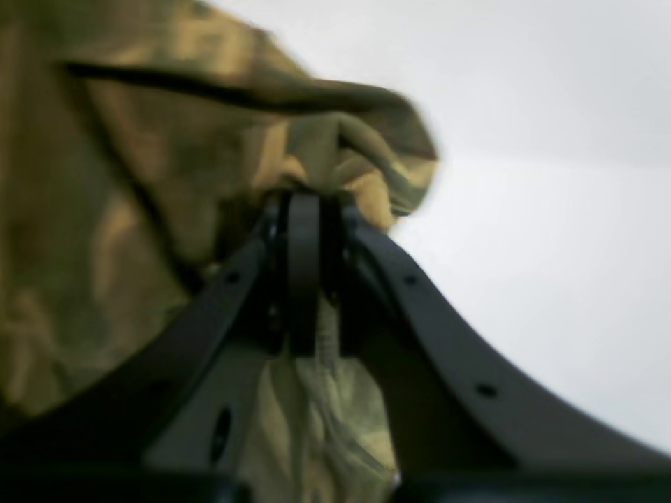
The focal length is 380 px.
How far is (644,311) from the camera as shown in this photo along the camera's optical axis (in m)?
0.200

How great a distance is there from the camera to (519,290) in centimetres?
18.4

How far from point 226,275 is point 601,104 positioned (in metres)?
0.176

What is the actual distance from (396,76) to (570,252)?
11.5 centimetres

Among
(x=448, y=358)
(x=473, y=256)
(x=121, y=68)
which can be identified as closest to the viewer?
(x=448, y=358)

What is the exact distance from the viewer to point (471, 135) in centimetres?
16.3

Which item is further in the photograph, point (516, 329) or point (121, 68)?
point (516, 329)

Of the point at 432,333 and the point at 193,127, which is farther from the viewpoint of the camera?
the point at 193,127

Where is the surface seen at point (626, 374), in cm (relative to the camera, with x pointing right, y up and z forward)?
(15.3, -6.5, 20.7)

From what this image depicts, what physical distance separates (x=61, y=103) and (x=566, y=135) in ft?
0.650

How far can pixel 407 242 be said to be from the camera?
0.169 m

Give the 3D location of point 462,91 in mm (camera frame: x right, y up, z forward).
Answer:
(51, 65, 158)

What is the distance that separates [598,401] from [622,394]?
14mm

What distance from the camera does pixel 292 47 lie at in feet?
0.467

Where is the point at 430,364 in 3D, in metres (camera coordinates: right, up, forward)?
(0.015, -0.018, 0.061)

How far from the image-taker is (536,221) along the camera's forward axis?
177 mm

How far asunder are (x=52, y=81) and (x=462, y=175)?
157 millimetres

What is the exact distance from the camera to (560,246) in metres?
0.183

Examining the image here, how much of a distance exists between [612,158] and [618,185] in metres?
0.013

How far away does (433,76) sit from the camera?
0.154 meters

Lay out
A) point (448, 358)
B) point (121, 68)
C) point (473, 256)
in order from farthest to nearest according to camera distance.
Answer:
point (473, 256) → point (121, 68) → point (448, 358)

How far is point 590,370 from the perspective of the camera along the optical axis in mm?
203
